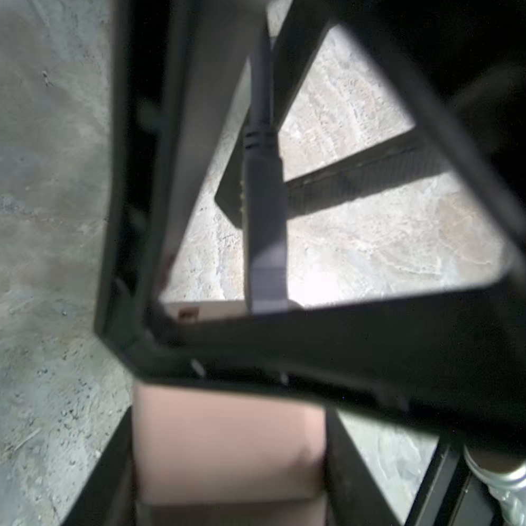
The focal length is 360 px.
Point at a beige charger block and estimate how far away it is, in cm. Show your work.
Pixel: (225, 442)
Endpoints: (133, 452), (324, 455)
Apparent size = √((324 - 133)² + (455 - 452)²) = 191 px
Actual size ≈ 4.0 cm
Depth = focal length · actual size / apparent size = 360 · 4.0 / 191 = 7.5 cm
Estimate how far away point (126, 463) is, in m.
0.074
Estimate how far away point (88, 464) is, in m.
0.151
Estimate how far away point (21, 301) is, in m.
0.153
